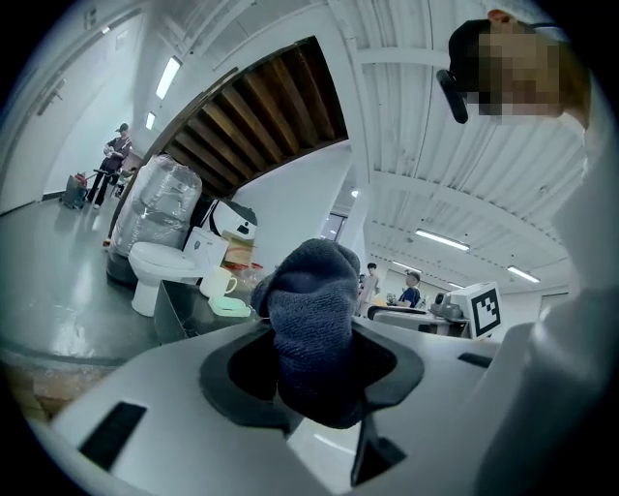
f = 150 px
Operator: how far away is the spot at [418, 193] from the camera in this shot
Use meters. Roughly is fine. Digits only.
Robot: 1.81
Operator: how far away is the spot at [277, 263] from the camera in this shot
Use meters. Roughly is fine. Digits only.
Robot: 1.57
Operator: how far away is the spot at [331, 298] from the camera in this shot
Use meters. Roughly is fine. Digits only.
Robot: 0.08
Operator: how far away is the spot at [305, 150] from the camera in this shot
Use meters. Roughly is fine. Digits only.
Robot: 1.77
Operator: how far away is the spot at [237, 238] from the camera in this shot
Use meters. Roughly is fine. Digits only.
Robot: 1.29
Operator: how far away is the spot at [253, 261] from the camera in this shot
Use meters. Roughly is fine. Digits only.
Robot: 1.67
